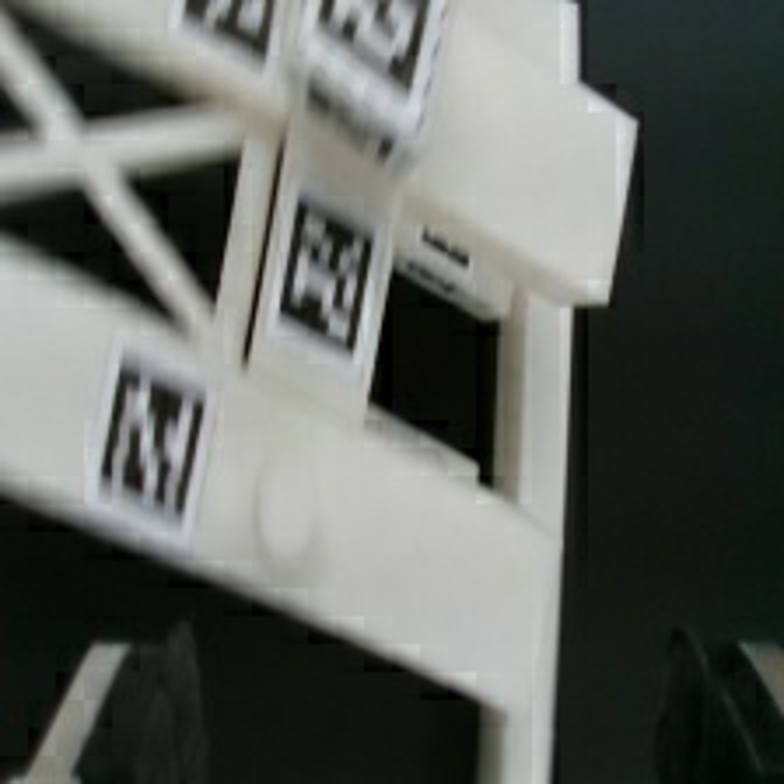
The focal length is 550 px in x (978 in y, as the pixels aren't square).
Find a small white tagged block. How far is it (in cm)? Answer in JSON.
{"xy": [369, 68], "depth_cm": 10.8}
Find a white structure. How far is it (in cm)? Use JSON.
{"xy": [267, 481], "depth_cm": 13.2}
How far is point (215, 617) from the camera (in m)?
0.234
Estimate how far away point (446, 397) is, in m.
0.246
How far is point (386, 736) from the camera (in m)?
0.251
